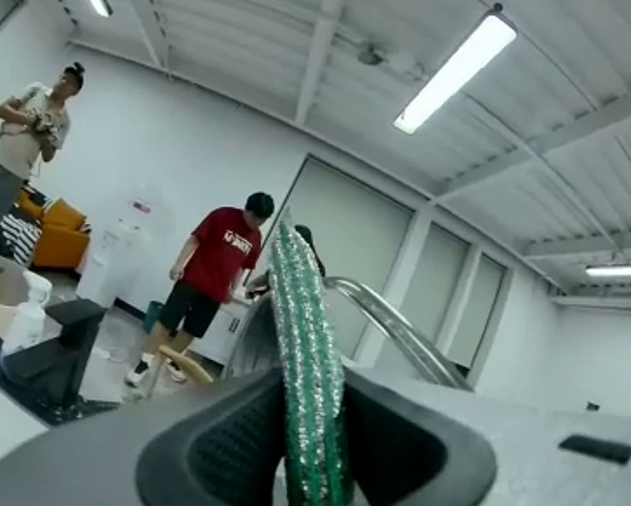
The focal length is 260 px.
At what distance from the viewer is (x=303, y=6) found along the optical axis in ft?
4.595

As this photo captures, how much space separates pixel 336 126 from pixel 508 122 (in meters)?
1.781

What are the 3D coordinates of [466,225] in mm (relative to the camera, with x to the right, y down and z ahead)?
(2112, -378, 3364)

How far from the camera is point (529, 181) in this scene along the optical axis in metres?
2.192

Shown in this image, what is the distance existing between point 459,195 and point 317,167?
1.843 meters

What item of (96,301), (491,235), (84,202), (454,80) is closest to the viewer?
(454,80)

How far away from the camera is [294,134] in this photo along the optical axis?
117.61 inches

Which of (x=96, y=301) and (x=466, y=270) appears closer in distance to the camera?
(x=96, y=301)

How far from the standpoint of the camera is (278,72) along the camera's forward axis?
7.560 ft

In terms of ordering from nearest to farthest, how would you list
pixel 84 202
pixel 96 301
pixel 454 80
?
1. pixel 454 80
2. pixel 96 301
3. pixel 84 202

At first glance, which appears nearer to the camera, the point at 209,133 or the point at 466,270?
the point at 209,133

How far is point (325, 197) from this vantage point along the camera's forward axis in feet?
10.157

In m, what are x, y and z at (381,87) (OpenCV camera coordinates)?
(0.590, -1.455, 2.040)

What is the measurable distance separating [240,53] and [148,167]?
5.225 feet

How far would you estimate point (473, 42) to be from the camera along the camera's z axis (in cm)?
101.6

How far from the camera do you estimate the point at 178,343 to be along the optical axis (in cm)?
181.3

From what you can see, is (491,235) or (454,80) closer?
(454,80)

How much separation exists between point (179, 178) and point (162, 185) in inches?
8.22

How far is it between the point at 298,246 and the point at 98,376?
1.938m

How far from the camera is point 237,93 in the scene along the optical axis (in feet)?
8.625

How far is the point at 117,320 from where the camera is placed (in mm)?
2097

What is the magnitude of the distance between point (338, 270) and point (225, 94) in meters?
2.459

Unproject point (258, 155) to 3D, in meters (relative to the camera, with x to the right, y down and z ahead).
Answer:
(-0.662, -1.127, 2.870)
